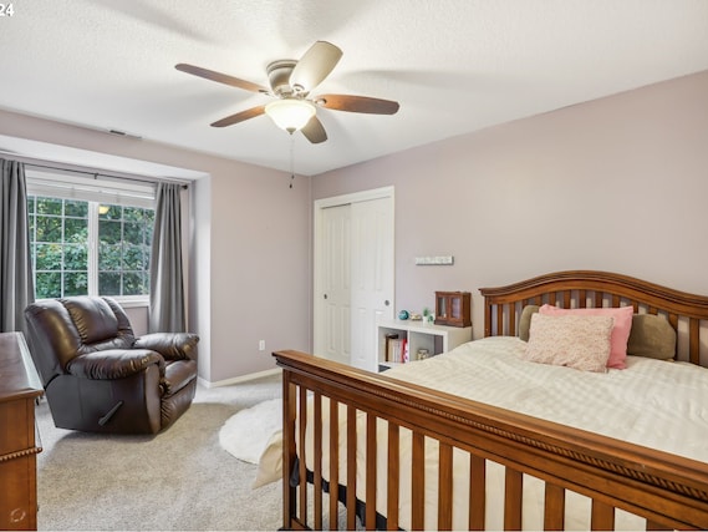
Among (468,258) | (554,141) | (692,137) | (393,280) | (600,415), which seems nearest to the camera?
(600,415)

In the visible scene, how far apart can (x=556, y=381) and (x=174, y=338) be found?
2936 mm

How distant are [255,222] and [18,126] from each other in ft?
6.86

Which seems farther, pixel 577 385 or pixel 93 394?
pixel 93 394

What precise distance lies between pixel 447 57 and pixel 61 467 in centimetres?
332

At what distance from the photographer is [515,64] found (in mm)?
2075

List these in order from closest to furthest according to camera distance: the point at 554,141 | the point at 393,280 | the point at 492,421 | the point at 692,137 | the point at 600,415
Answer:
the point at 492,421, the point at 600,415, the point at 692,137, the point at 554,141, the point at 393,280

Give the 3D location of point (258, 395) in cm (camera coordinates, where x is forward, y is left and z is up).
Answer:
(356, 93, -126)

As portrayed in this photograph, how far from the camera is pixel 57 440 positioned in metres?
2.59

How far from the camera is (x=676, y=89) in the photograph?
2259 mm

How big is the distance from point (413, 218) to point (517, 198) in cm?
102

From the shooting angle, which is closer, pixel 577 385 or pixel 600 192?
pixel 577 385

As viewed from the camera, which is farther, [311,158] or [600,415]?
[311,158]

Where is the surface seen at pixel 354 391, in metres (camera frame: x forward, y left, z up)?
(1.24, 0.00, -0.43)

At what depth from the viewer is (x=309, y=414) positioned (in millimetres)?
1540

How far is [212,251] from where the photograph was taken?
3870 mm

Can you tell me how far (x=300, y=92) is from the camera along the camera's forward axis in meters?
1.95

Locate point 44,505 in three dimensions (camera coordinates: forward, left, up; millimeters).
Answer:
(1908, 1604, -1238)

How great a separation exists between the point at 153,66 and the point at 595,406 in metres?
2.81

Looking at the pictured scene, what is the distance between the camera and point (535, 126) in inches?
112

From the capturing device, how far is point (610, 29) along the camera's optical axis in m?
1.76

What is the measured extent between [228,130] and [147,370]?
2001mm

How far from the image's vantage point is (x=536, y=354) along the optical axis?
7.07 feet
